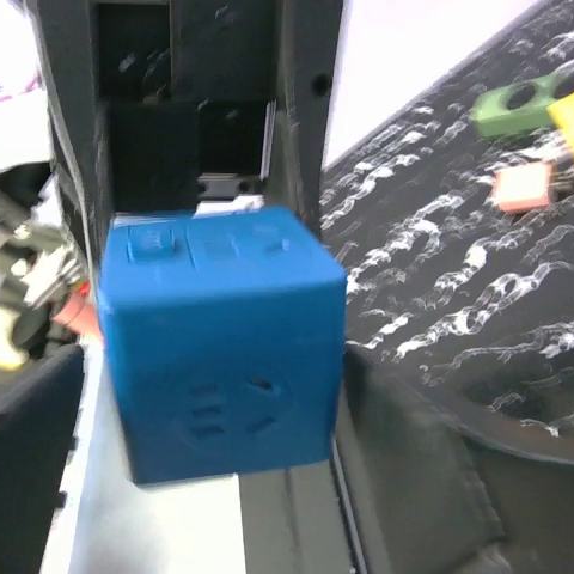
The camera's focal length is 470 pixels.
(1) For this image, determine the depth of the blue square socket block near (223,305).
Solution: It's about 105 mm away.
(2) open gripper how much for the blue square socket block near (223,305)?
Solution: Approximately 57 mm.
